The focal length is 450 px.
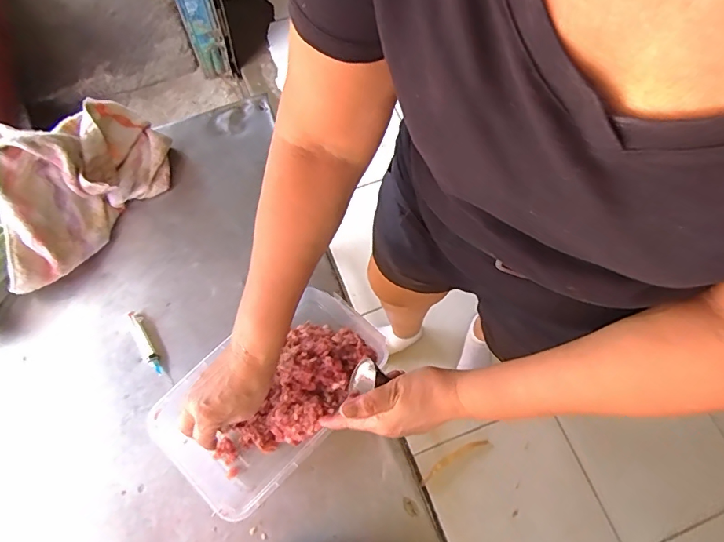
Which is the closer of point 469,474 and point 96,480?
point 96,480

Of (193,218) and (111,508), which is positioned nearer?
(111,508)

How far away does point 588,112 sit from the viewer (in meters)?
0.194

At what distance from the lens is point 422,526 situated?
54.0 cm

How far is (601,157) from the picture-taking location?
8.04 inches

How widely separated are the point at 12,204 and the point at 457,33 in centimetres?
57.7

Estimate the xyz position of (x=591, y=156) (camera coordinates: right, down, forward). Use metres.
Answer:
(0.104, -0.052, 0.207)

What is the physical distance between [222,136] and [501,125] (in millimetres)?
573

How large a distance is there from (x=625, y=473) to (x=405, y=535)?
88.0 centimetres

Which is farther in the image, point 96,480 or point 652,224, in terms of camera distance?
point 96,480

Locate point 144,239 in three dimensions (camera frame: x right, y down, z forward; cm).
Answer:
(-31.6, -4.6, 63.2)

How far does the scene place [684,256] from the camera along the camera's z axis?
0.223 metres

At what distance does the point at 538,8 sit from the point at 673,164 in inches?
3.35

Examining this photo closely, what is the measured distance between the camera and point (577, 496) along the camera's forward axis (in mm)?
1133

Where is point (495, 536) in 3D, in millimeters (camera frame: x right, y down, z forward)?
(312, 625, 1077)

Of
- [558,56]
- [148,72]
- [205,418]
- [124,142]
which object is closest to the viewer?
[558,56]

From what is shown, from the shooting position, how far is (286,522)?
1.746 ft

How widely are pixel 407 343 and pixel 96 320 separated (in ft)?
2.612

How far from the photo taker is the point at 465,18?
201 millimetres

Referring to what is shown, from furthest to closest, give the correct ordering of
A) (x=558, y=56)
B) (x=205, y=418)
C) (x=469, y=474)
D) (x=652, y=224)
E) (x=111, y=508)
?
1. (x=469, y=474)
2. (x=111, y=508)
3. (x=205, y=418)
4. (x=652, y=224)
5. (x=558, y=56)

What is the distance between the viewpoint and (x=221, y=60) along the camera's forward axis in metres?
1.463

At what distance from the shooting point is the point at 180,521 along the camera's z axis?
20.58 inches

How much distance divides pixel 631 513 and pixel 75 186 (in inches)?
53.95
